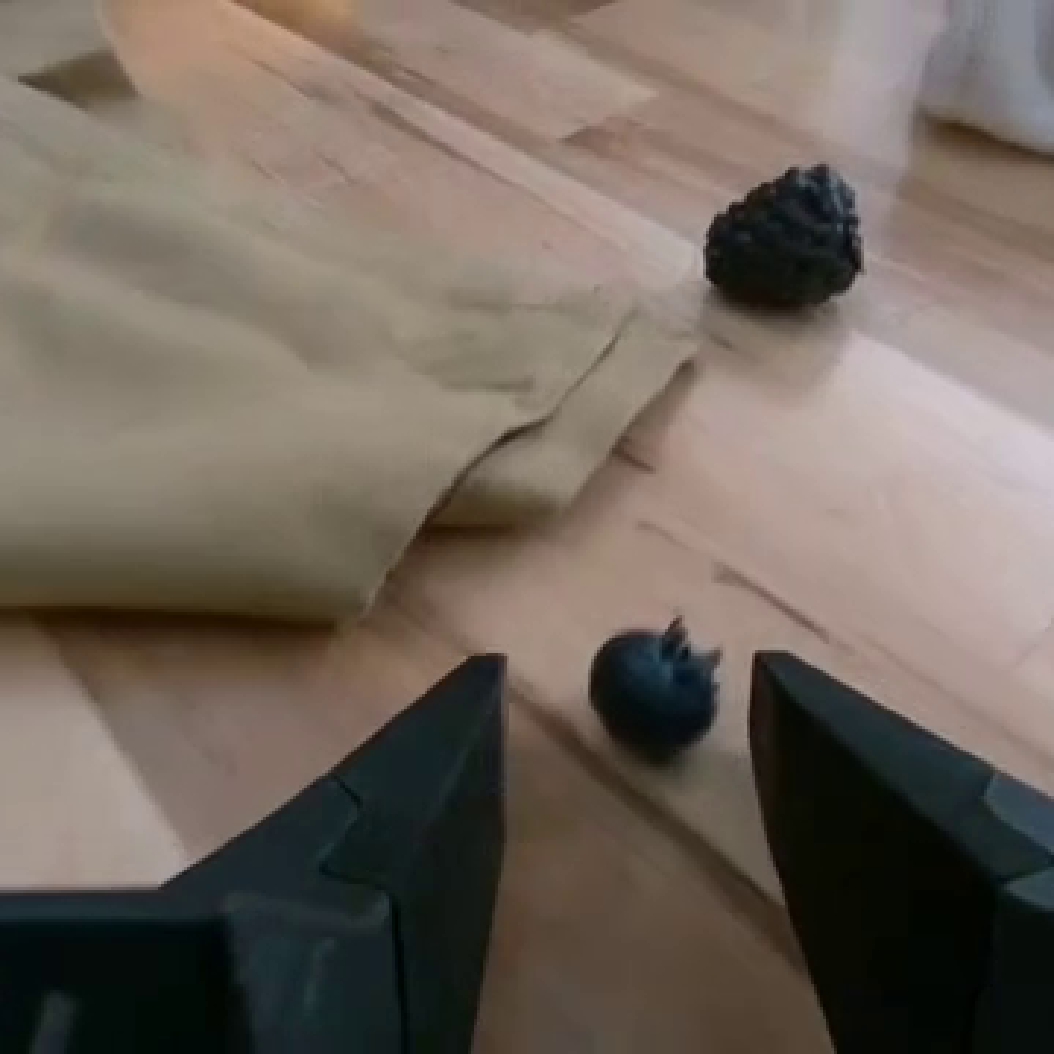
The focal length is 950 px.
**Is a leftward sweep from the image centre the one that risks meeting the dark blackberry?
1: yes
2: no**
2

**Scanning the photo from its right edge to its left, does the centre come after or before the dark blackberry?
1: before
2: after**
2

